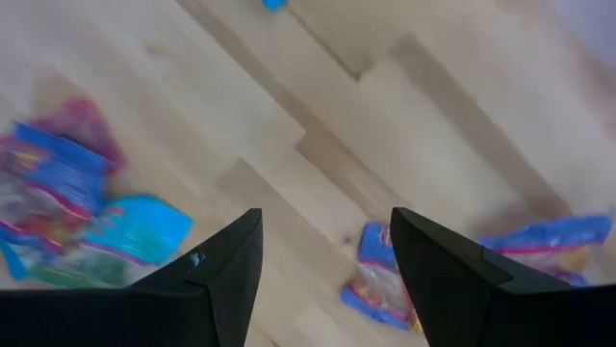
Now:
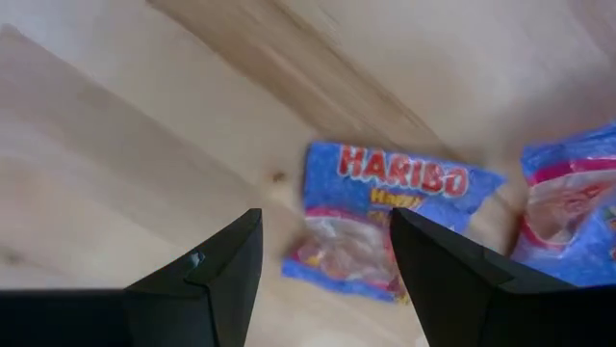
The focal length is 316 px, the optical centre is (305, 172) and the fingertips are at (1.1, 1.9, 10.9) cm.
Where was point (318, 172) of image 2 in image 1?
[369, 240]
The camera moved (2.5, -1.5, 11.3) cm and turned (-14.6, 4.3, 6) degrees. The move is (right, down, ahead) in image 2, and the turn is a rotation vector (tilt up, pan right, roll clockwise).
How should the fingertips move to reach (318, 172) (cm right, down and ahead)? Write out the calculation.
In image 1: (369, 240)
Lens distortion: small
With the camera's turn undone = (369, 240) rotated by (14.6, -4.3, -6) degrees = (346, 153)
Parallax in x = 346 - 318 = 28 px
Pixels from centre = 346 - 305 = 41 px
Depth = (focal length * move right - pixels from centre * move ahead) / parallax = (316 * 2.5 - 41 * 11.3) / 28 = (790 - 463.3) / 28 = 326.7 / 28 = 11.7 cm
Right of the camera = (x - centre x) * depth / focal length = (318 - 305) * 11.7 / 316 = 0.5 cm
Down from the camera = (y - centre y) * depth / focal length = (172 - 172) * 11.7 / 316 = 0.0 cm
From the fingertips = (right, down, depth) - fingertips = (0.5, 0.0, 11.7) - (1.1, 1.9, 10.9) = (-0.6, -1.9, 0.8) cm
If I closed now, would that point be between the fingertips? maybe
